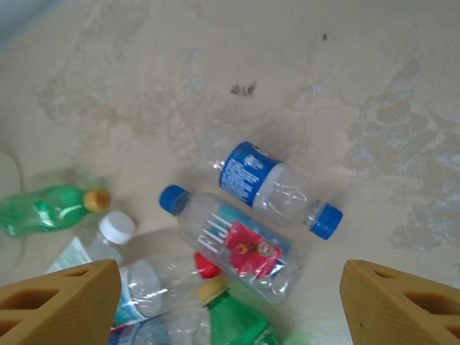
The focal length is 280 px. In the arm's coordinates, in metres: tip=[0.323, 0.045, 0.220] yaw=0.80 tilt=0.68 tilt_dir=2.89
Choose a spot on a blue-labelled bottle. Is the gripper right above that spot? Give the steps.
Blue-labelled bottle: pixel (277, 188)
Spot straight below the gripper: (304, 228)
Error right in the picture ~ -0.021 m
Error up in the picture ~ 0.036 m
Picture right, in the arm's axes = (cos(yaw), sin(yaw)) = (cos(0.80), sin(0.80)) = (0.697, 0.717)
Picture up, in the arm's axes = (-sin(yaw), cos(yaw)) = (-0.717, 0.697)
Move = error right * picture right + error up * picture up = -0.021 * (0.697, 0.717) + 0.036 * (-0.717, 0.697) = (-0.040, 0.010) m
Goal = tip + move = (0.323, 0.045) + (-0.040, 0.010) = (0.283, 0.055) m
Length of the move = sqrt((-0.040)**2 + 0.010**2) = 0.041 m
Lined up (within 0.02 m)? 0.041 >= 0.02, so no
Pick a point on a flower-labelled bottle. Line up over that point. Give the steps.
Flower-labelled bottle: pixel (233, 244)
Spot straight below the gripper: (304, 228)
Error right in the picture ~ -0.060 m
Error up in the picture ~ -0.015 m
Picture right, in the arm's axes = (cos(yaw), sin(yaw)) = (cos(0.80), sin(0.80)) = (0.697, 0.717)
Picture up, in the arm's axes = (-sin(yaw), cos(yaw)) = (-0.717, 0.697)
Move = error right * picture right + error up * picture up = -0.060 * (0.697, 0.717) + (-0.015) * (-0.717, 0.697) = (-0.031, -0.053) m
Goal = tip + move = (0.323, 0.045) + (-0.031, -0.053) = (0.292, -0.008) m
Length of the move = sqrt((-0.031)**2 + (-0.053)**2) = 0.061 m
Lined up before the move (within 0.02 m)? 0.061 >= 0.02, so no
